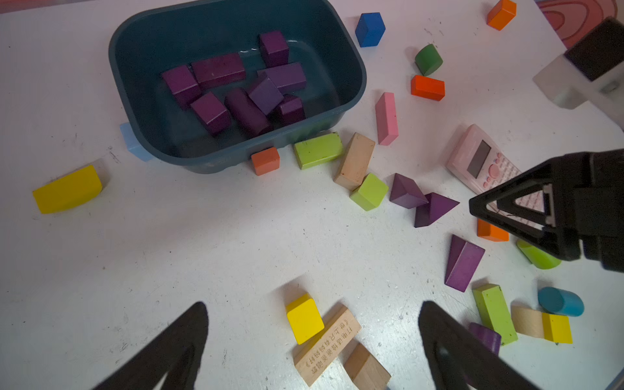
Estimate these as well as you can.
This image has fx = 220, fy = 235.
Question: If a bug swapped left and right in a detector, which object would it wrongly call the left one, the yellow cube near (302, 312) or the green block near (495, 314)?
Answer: the green block

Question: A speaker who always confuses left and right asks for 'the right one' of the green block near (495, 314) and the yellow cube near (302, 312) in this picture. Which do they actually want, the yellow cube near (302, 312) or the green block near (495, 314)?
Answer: the yellow cube

